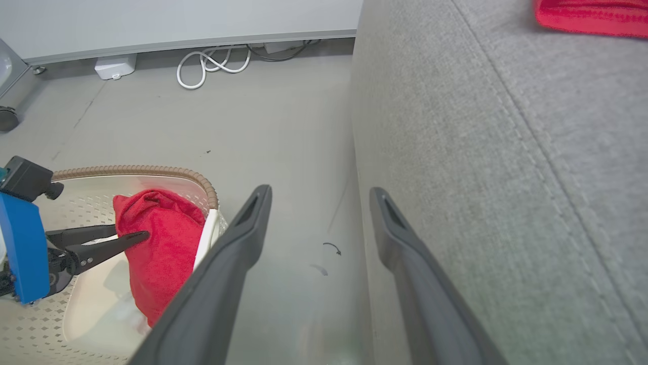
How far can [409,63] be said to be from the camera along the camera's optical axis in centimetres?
17.3

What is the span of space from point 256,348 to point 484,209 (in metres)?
0.36

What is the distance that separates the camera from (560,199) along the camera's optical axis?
8.4 centimetres

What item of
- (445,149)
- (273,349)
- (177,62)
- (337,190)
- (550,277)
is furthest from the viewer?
(177,62)

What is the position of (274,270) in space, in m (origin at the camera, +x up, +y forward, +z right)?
(-0.142, 0.387, -0.074)

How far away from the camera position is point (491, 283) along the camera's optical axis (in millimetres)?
94

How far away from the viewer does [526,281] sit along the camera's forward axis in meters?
0.08

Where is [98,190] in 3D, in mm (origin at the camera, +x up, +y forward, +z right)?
(-14, 325, -301)

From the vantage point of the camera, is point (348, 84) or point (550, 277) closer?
point (550, 277)

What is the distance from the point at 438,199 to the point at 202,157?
0.49 metres

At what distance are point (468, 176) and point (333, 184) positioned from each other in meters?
0.36

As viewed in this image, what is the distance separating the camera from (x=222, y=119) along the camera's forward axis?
564 millimetres

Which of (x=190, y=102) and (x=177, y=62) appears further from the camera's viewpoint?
(x=177, y=62)

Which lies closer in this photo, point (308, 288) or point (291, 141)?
point (308, 288)

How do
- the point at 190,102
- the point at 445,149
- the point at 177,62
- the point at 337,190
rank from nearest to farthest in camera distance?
the point at 445,149 < the point at 337,190 < the point at 190,102 < the point at 177,62

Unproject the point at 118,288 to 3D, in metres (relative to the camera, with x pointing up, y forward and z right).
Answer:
(-0.165, 0.364, -0.310)

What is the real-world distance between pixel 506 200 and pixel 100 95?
0.86 m

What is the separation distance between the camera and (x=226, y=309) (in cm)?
6.7

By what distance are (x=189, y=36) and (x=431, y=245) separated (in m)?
0.71

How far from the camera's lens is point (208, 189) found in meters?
0.29

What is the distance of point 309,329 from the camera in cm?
34.4

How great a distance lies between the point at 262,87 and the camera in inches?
24.35

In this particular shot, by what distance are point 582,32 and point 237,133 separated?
0.53 metres
